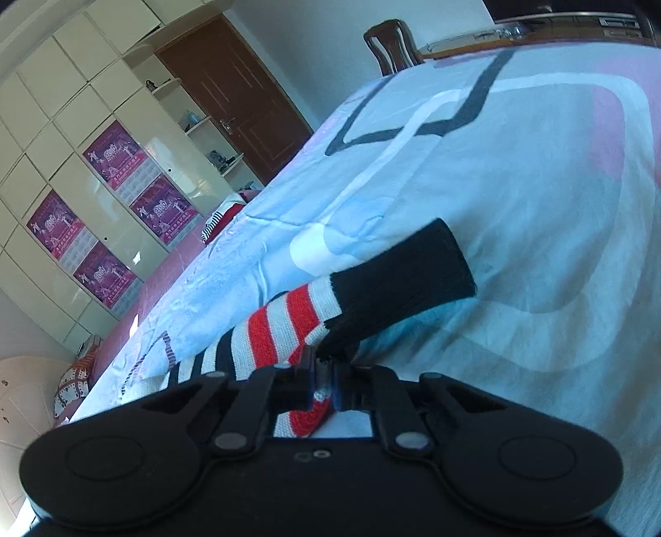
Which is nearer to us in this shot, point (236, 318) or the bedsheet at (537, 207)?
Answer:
bedsheet at (537, 207)
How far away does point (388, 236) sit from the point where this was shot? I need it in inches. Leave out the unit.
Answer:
7.5
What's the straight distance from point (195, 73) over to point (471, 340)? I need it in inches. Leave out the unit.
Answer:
130.9
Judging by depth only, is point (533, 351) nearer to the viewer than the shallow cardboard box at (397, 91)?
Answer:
no shallow cardboard box in view
